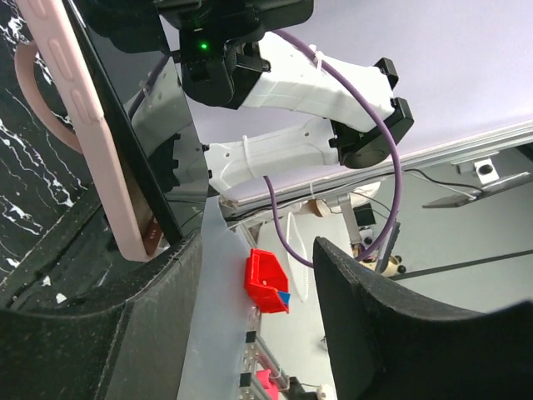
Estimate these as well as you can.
How far does the hand have to reach forward to get level with the pink case @ [45, 16], in cm? Answer in a sentence.
Answer:
Moving straight along its axis, the tool tip reaches the level of the pink case @ [45, 16] after 1.5 cm.
Looking at the image, how far left or right of the fingertips is the pink case @ [45, 16], in cm? Answer in a sentence.
Answer:
To be in line with the pink case @ [45, 16], the fingertips should slide 5.8 cm to the left.
